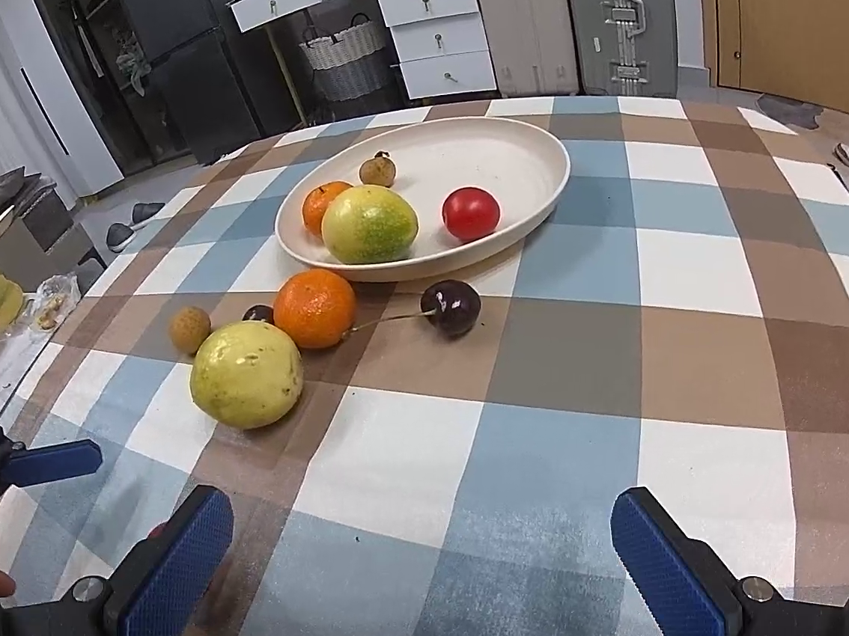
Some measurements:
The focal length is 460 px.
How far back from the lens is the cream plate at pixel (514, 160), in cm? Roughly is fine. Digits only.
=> 34
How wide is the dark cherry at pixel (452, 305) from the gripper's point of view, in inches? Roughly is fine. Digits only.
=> 1
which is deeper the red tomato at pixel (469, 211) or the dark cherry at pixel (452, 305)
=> red tomato
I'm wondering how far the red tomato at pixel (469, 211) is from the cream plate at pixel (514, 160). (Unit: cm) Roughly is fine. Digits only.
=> 11
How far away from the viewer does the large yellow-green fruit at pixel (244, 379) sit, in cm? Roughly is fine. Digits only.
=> 20
